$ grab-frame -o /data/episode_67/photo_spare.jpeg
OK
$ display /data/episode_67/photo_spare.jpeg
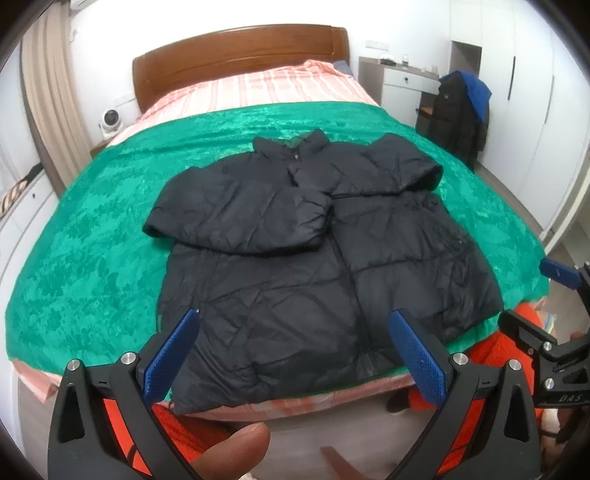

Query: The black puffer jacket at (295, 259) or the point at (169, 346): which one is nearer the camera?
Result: the point at (169, 346)
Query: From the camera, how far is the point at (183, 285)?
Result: 29.5 cm
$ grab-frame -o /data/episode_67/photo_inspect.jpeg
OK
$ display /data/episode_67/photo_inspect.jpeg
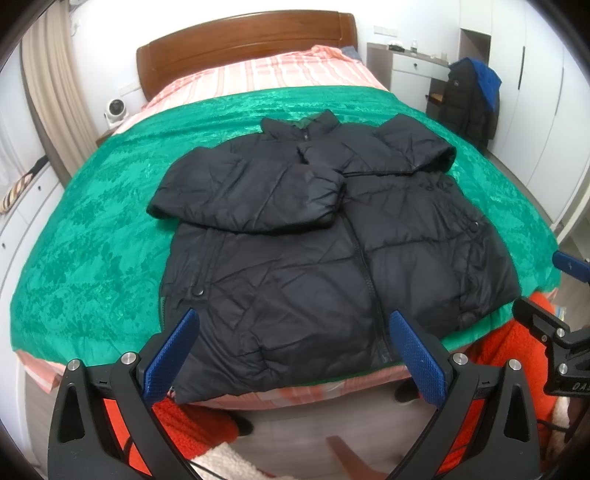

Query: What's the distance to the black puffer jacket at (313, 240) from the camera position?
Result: 28.3 cm
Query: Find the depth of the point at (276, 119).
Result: 54.6 cm
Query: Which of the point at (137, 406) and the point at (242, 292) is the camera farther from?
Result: the point at (242, 292)
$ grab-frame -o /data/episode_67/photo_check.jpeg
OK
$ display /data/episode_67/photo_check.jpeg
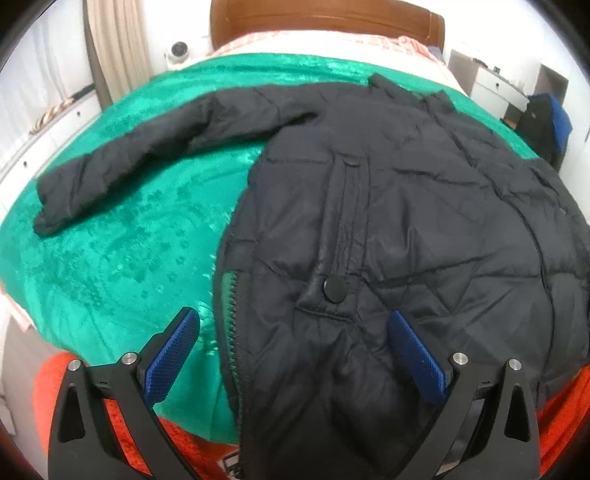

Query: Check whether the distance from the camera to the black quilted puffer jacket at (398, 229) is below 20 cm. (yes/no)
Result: yes
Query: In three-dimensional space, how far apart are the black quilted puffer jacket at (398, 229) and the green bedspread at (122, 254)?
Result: 22.0 cm
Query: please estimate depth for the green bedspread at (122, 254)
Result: 16.0 cm
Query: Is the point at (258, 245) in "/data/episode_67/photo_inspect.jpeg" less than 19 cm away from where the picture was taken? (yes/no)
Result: no
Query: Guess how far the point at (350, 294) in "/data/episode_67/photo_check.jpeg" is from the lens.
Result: 11.5 cm
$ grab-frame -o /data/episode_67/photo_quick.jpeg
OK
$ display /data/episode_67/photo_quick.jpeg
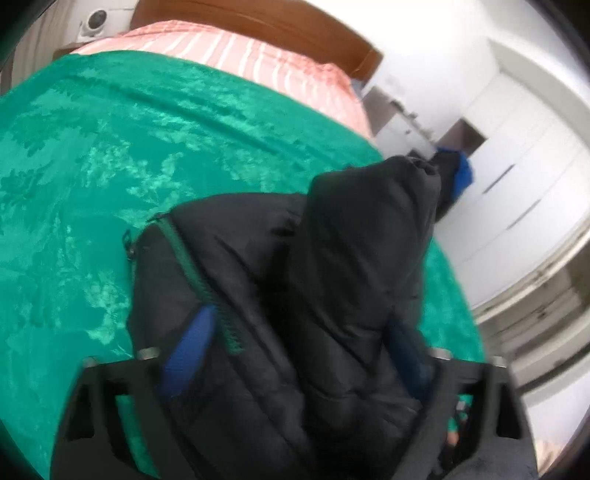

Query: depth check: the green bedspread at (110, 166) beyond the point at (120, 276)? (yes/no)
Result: yes
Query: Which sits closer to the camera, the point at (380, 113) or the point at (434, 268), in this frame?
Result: the point at (434, 268)
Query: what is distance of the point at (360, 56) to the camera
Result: 123.3 cm
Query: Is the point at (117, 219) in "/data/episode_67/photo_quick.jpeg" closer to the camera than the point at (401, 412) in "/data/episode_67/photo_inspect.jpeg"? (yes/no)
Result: yes
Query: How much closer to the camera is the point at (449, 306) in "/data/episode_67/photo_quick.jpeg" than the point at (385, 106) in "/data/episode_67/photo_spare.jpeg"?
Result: 93.8 cm
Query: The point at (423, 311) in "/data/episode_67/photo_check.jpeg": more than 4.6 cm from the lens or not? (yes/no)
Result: yes
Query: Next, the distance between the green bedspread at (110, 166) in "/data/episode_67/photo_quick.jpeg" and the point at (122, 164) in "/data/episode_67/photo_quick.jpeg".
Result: 2.1 cm
